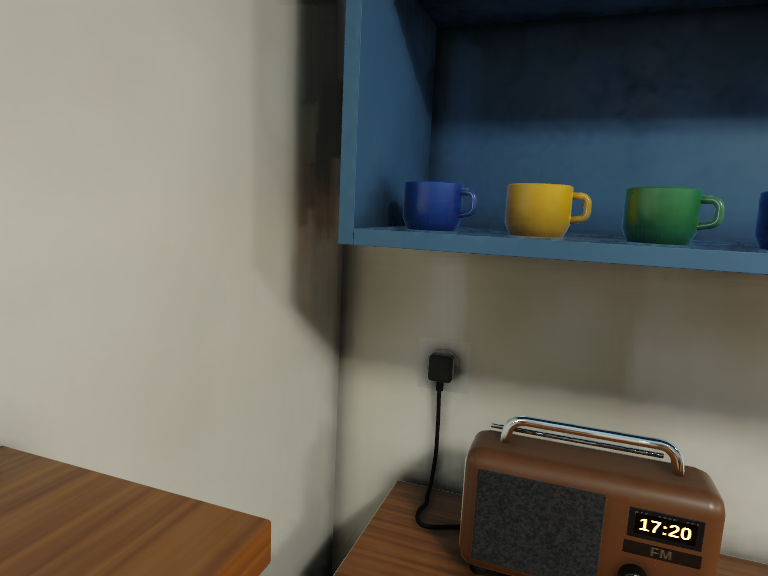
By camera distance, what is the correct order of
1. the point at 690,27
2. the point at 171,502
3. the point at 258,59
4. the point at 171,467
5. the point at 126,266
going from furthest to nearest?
the point at 690,27 → the point at 258,59 → the point at 171,467 → the point at 126,266 → the point at 171,502

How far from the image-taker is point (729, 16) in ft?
1.91

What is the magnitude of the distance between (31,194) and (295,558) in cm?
62.0

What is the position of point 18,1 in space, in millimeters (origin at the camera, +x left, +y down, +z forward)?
(223, -175, 316)

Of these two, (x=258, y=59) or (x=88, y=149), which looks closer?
(x=88, y=149)

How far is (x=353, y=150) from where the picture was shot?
0.48 meters

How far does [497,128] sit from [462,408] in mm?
400

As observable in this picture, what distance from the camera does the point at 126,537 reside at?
246 millimetres

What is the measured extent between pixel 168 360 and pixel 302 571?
0.48 meters

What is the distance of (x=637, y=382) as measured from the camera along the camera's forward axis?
2.236 ft

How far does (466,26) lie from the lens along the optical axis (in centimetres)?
67.9

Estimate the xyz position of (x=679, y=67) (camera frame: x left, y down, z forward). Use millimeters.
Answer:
(-345, -258, 604)

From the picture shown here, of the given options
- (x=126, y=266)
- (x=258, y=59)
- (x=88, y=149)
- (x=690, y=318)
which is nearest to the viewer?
(x=88, y=149)

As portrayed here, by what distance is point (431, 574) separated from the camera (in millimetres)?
599

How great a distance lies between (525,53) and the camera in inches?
25.93

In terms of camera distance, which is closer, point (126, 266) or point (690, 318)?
point (126, 266)

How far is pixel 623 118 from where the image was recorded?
63.0 centimetres

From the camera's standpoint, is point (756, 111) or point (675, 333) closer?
point (756, 111)

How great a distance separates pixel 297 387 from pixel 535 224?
1.290ft

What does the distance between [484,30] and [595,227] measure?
29.3cm

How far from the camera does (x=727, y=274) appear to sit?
24.87 inches

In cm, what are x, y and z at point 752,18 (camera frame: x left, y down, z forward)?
(-41.0, -30.0, 57.5)

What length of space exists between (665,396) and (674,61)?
1.353ft
